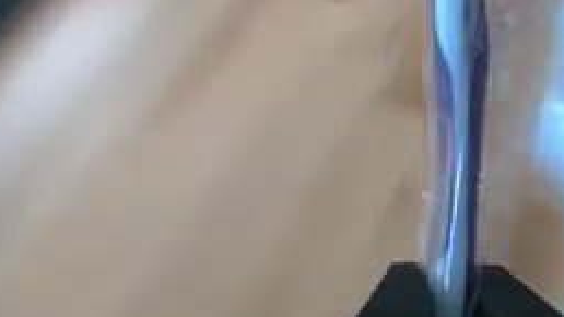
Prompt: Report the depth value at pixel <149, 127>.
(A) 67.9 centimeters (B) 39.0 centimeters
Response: B

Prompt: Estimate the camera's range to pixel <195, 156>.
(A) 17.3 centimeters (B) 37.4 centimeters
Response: B

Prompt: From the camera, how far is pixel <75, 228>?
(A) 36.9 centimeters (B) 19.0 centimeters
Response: A

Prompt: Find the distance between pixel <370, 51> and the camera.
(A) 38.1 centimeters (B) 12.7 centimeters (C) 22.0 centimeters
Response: A

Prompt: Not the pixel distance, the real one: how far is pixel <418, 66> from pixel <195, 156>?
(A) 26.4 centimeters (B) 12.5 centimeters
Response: B

